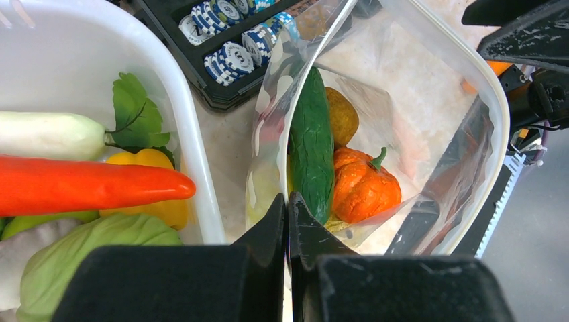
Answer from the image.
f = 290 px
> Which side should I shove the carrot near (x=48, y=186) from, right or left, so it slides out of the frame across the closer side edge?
Right
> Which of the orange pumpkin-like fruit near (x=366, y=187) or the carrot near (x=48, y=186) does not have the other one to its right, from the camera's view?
The orange pumpkin-like fruit
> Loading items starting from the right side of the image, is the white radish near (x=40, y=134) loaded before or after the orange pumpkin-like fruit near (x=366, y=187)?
After
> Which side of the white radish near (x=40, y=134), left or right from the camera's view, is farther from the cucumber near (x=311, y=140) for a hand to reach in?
Left
